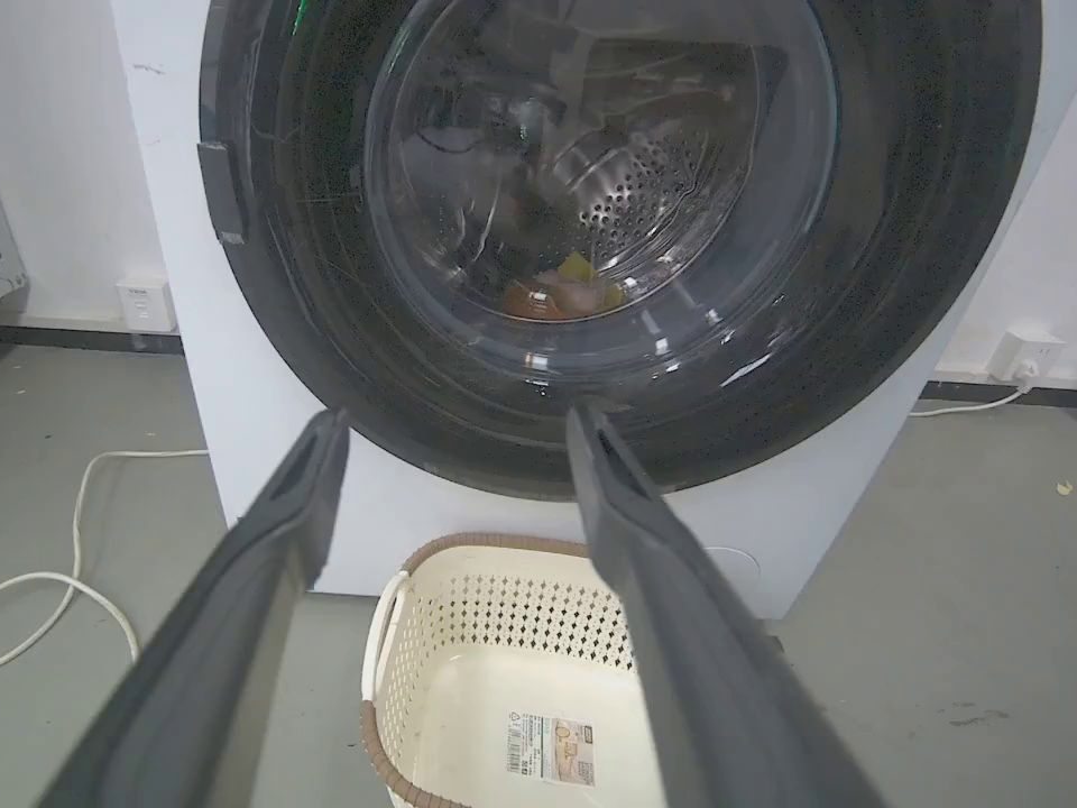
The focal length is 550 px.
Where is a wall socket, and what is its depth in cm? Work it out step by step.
Location: (1028, 346)
Edges: (1009, 383), (1041, 330)
Apparent span = √((1041 − 1009)² + (383 − 330)²) = 62 px
Physical span ≈ 11.1 cm
Depth = focal length × physical span ÷ apparent span = 550 × 11.1 ÷ 62 = 98.5 cm
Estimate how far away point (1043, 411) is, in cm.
104.3
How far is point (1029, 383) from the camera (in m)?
0.993
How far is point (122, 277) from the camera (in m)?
1.022
